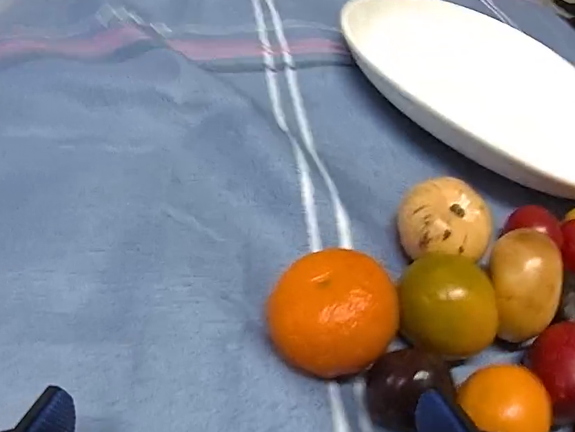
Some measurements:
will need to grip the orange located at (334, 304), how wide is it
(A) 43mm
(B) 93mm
A
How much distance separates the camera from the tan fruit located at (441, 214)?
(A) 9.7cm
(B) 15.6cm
B
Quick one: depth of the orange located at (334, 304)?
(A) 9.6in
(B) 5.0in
B
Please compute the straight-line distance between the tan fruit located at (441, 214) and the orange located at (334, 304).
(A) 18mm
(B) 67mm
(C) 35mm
B
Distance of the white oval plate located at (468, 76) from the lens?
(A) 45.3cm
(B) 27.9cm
B
